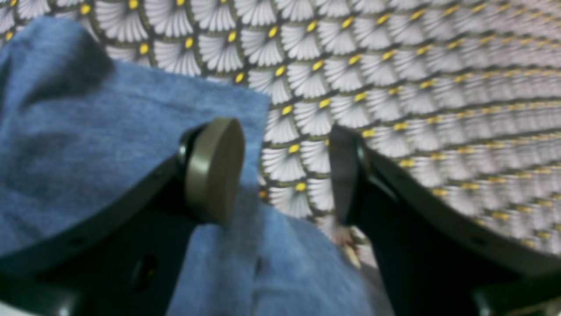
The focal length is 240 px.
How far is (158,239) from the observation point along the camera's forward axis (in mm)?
72

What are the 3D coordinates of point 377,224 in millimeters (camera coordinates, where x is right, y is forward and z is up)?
(32, 81, -22)

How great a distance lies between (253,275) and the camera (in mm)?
153

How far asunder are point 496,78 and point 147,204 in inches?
10.28

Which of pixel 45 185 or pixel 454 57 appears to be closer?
pixel 45 185

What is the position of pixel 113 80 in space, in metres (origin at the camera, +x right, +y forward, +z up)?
(-0.106, 0.150, 0.049)

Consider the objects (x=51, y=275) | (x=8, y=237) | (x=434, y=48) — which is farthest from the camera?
(x=434, y=48)

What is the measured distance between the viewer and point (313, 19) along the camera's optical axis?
0.169 meters

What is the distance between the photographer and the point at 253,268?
0.507ft

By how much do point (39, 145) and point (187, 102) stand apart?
0.088 m

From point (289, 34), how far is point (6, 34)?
17.2cm

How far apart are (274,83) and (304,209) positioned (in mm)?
91

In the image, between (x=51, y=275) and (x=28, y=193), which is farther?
(x=28, y=193)

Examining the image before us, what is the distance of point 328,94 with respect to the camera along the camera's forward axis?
173 millimetres

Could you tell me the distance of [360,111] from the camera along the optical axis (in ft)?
0.582

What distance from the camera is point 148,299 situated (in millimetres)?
69

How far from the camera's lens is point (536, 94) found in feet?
0.660

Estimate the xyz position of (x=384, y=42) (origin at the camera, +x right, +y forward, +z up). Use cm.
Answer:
(7.7, 17.9, 8.6)

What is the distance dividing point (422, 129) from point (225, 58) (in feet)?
0.511

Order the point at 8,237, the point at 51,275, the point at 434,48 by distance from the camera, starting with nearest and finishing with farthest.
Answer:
the point at 51,275 → the point at 8,237 → the point at 434,48

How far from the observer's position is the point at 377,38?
178 millimetres

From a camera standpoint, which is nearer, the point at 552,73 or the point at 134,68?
the point at 134,68
